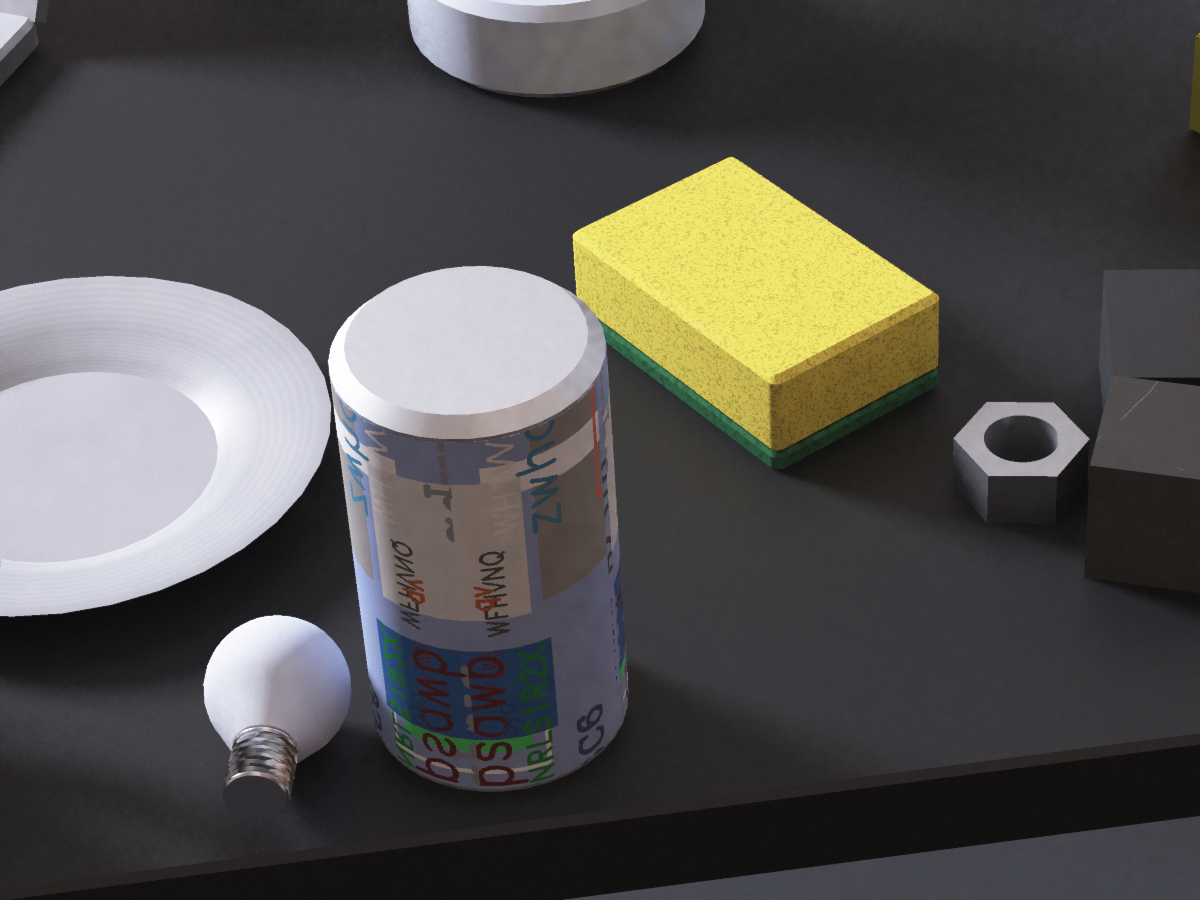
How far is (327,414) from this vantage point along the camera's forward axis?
95.4 centimetres

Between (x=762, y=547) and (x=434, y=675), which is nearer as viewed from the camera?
(x=434, y=675)

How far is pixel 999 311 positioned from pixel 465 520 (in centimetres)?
26.1

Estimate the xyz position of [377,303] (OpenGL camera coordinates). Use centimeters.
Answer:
(-5.3, 3.5, -81.3)

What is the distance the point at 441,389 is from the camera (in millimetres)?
785

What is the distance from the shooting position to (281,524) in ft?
3.085

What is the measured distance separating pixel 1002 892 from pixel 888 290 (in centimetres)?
93.5

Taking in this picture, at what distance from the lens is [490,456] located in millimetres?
781

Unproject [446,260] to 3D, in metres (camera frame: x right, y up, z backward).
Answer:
(-0.047, 0.058, -1.033)

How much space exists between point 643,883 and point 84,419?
0.751ft

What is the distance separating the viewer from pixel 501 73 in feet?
3.588

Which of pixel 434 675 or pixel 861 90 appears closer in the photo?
pixel 434 675

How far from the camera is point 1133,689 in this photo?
0.872m

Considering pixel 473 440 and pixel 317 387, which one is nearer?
pixel 473 440

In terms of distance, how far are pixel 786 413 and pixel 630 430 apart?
0.052 meters

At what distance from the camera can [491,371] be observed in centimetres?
79.0

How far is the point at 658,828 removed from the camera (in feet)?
2.793
